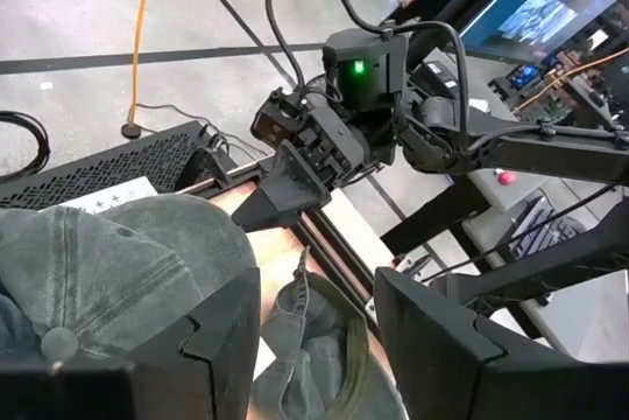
Prompt: Determine if the end effector, advanced 20 cm along its pointing direction, would still be short of the fabric at (323, 380). Return a boolean.
Response: True

Prompt: How far must the arm move sideways so the gripper is aligned with the fabric at (323, 380)? Answer in a sentence.
Response: In the left-right direction, the fabric at (323, 380) is displaced from the claw by 4.4 cm to the right.

Prompt: you need to point at the fabric at (323, 380) - up or down in your camera picture? Answer in a sentence.
Response: To aim directly at the fabric at (323, 380), the end effector must shift, in its own camera frame, down.

